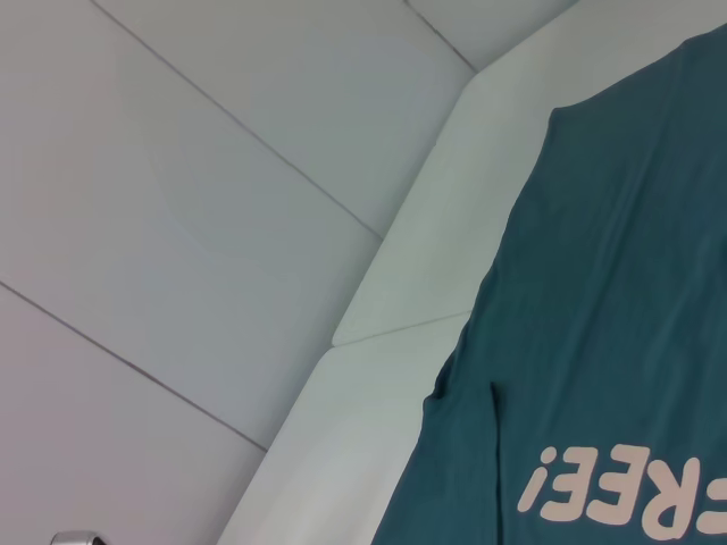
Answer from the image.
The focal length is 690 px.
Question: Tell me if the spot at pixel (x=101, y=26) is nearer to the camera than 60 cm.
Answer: Nope.

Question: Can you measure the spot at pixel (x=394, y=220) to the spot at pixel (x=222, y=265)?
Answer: About 29.6 cm.

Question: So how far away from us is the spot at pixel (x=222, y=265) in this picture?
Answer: About 99.6 cm.

